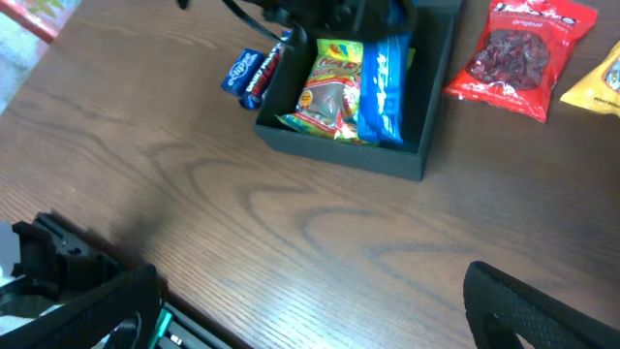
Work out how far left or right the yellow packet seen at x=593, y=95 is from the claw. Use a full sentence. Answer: Laterally, the yellow packet seen at x=593, y=95 lies away from the gripper tips by 11.8 inches right.
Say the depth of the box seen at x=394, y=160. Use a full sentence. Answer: The distance between the lens and the box seen at x=394, y=160 is 12.9 inches.
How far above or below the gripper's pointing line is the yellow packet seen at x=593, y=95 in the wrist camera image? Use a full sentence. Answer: The gripper-frame vertical offset from the gripper line to the yellow packet seen at x=593, y=95 comes out to 0.4 inches up.
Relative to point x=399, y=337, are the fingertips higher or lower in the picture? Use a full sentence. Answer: The fingertips are higher in the picture.
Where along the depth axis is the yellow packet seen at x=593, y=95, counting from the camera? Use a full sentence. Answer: The yellow packet seen at x=593, y=95 lies at roughly 12.9 inches from the camera.
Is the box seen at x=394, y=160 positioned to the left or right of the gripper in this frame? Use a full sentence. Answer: Horizontally, the box seen at x=394, y=160 is offset from the gripper to the right.
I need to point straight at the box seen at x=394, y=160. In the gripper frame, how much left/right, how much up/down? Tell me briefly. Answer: Shift 3.5 inches right and 2.1 inches down.
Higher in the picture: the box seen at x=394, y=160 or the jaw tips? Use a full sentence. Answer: The box seen at x=394, y=160 is higher in the picture.
